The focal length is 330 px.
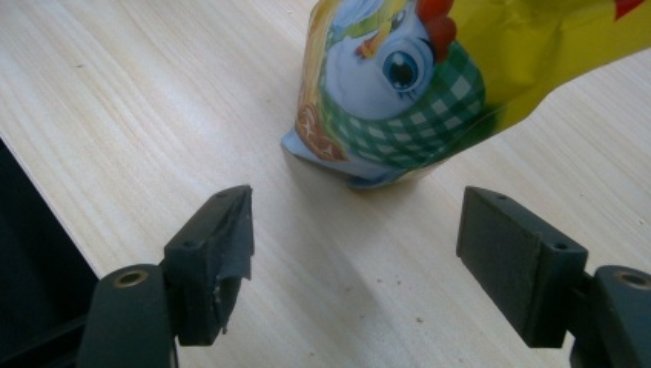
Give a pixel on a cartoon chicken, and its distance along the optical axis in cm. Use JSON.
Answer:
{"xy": [399, 98], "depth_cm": 8.8}

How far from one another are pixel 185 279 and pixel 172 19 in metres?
0.165

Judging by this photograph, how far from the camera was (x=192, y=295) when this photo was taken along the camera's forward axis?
0.202 feet

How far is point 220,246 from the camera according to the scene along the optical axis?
68mm

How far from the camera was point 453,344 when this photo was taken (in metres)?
0.137

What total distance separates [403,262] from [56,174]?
14.6cm

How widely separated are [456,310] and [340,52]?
0.117 metres

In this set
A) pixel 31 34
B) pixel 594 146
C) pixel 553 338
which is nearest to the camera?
pixel 553 338

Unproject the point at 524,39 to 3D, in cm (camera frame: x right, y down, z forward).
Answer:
(3.8, -2.8, 6.3)

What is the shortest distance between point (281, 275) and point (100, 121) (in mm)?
101

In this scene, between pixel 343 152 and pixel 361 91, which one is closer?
pixel 361 91

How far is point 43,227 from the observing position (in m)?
0.120

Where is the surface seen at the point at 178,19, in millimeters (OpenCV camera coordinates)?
(-77, -89, 177)

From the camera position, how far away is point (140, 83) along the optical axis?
154mm

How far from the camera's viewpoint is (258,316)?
0.123 meters

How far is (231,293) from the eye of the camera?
0.242ft

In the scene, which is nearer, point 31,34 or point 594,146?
point 31,34

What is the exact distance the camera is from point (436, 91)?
0.080 metres
